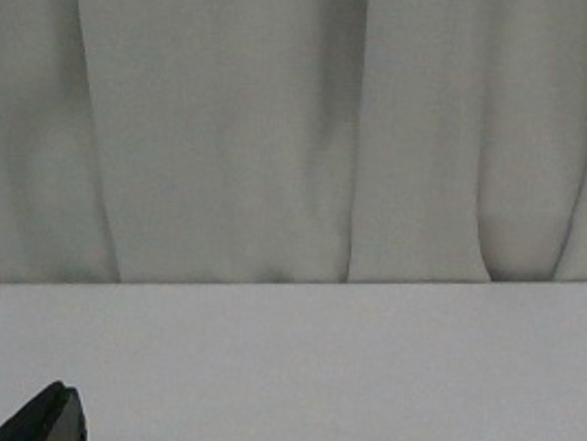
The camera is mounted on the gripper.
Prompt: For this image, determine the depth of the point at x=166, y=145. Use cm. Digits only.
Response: 46.2

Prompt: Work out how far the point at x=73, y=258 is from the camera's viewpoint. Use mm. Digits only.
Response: 530

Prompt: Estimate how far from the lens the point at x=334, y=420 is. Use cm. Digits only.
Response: 43.4

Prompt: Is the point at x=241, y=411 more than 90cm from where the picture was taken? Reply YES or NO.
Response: NO

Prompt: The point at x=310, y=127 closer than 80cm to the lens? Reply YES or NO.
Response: YES

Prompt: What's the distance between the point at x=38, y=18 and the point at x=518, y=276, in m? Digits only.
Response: 0.305

